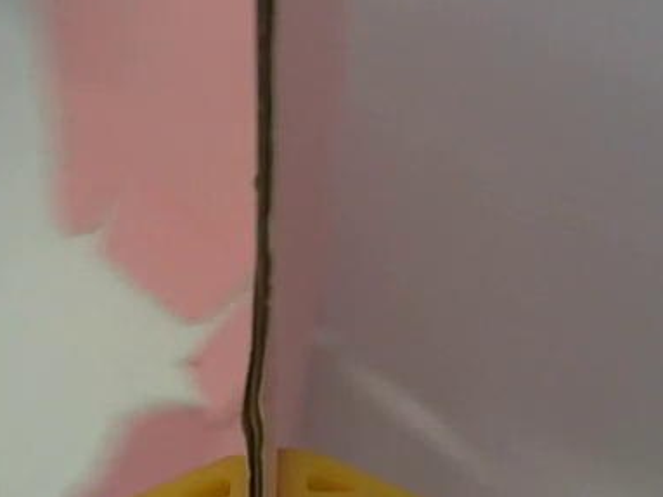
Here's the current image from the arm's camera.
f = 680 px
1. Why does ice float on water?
Ice floats because it is less dense than liquid water.
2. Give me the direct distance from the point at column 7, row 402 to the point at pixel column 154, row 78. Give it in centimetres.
16.1 centimetres
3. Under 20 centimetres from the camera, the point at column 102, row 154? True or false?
False
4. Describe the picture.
A blurry close-up shows a thin dark edge running down between a pink-and-white surface and a plain greyish one, with yellow gripper tips at the bottom.
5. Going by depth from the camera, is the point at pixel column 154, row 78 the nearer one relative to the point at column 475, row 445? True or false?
False
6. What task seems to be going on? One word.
Grasping
